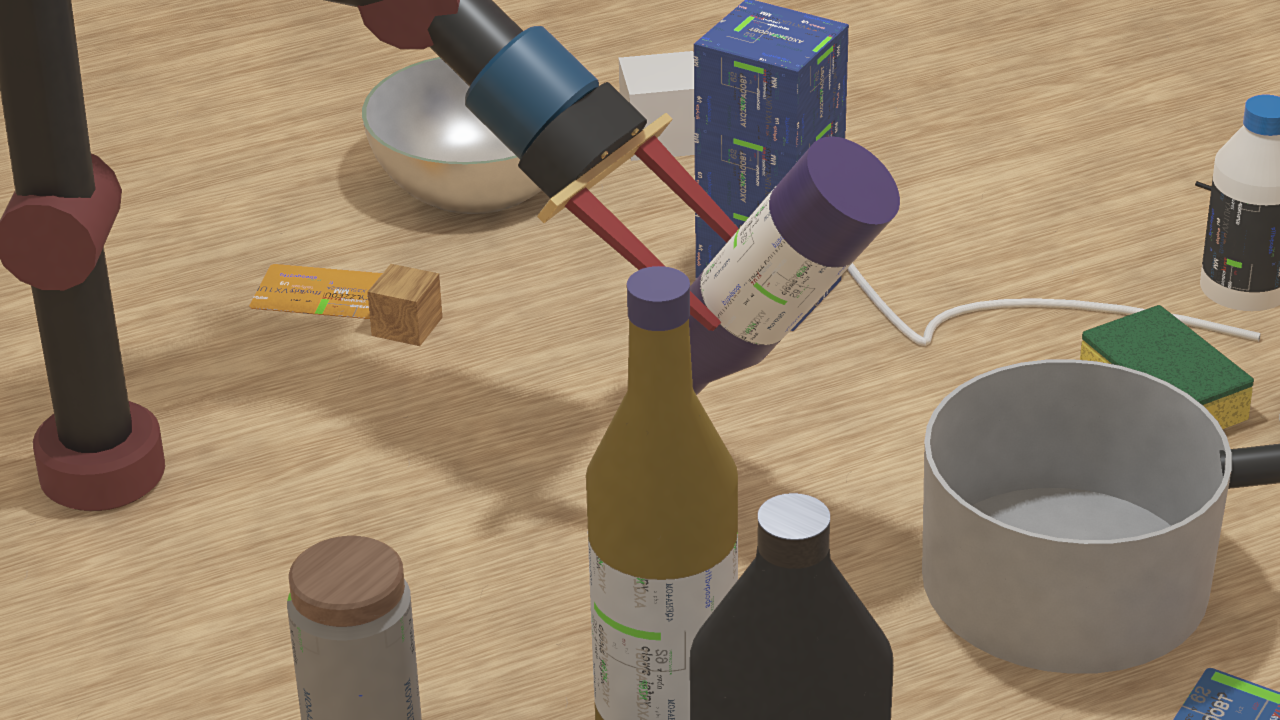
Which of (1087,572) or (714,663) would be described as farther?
(1087,572)

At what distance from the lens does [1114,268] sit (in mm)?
1821

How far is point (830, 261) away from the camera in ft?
4.834

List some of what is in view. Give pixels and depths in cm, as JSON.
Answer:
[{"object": "block", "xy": [405, 304], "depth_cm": 174.6}]

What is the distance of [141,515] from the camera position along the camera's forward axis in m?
1.622

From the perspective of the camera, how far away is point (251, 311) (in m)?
1.798

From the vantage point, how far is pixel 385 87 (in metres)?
1.915

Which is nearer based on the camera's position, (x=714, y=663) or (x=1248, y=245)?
(x=714, y=663)

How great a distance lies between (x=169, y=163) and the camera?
1.956m

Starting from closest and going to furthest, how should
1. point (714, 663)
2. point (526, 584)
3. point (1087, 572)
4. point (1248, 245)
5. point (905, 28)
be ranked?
point (714, 663)
point (1087, 572)
point (526, 584)
point (1248, 245)
point (905, 28)

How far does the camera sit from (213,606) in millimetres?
1552

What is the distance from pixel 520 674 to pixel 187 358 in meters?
0.385

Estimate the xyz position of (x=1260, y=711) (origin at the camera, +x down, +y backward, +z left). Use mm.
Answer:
(191, -1463, -337)

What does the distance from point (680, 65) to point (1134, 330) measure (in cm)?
42.2

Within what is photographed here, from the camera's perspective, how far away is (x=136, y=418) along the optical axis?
164.4 centimetres

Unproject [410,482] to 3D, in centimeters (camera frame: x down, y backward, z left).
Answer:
(7.5, -164.4, 14.0)

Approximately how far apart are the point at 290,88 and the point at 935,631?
766 mm

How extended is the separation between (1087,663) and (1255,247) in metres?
0.386
